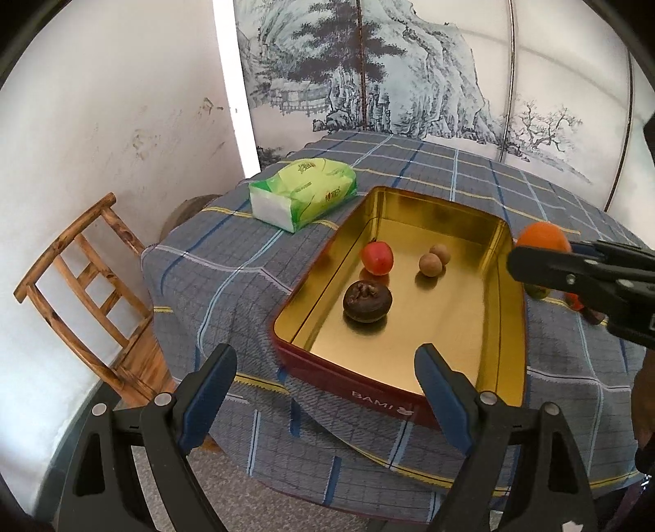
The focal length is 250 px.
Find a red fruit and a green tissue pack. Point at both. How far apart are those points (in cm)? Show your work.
Red fruit: at (376, 255), depth ~ 23.6 cm
Green tissue pack: at (287, 200), depth ~ 28.6 cm
Offset across the image ~ 11.7 cm
Depth offset = 28.6 - 23.6 = 5.0 cm
Total distance = sqrt(offset across the image**2 + depth offset**2) = sqrt(11.7**2 + 5.0**2) = 12.7 cm
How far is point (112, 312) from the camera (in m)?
0.561
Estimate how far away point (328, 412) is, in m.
0.167
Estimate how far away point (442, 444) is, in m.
0.137
